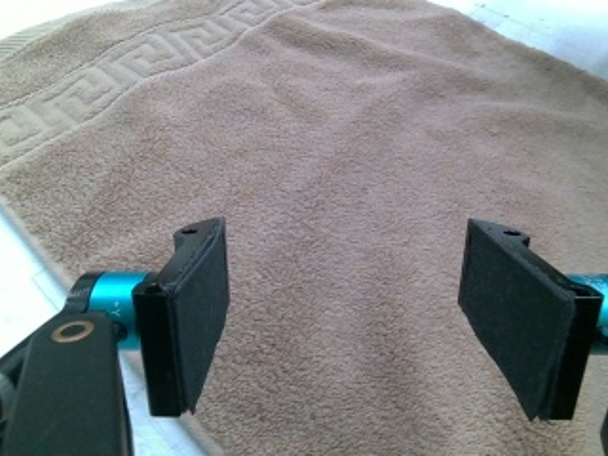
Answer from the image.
- Between the spot at 249,282 and the spot at 128,71, what's closest to the camera?
Options: the spot at 249,282 | the spot at 128,71
- the spot at 249,282
- The spot at 445,284 is how far from the camera?
Options: 29.8 centimetres | 46.3 centimetres | 19.1 centimetres
- 19.1 centimetres
- I wonder if the spot at 156,327 is further away from the camera than the spot at 443,246.
Options: No | Yes
- No
